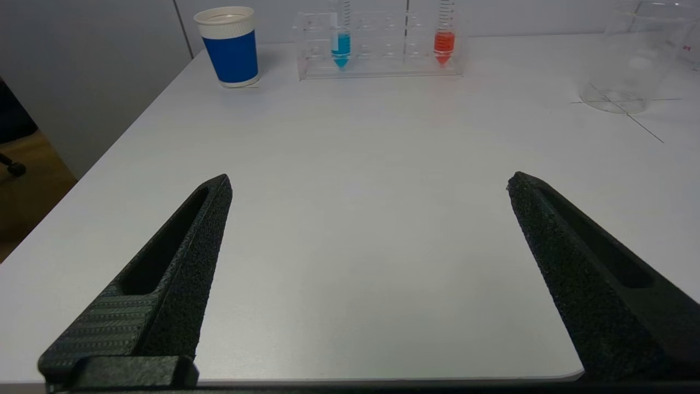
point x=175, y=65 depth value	74 cm
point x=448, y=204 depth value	32 cm
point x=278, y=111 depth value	46 cm
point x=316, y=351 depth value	22 cm
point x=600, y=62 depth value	44 cm
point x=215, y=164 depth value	38 cm
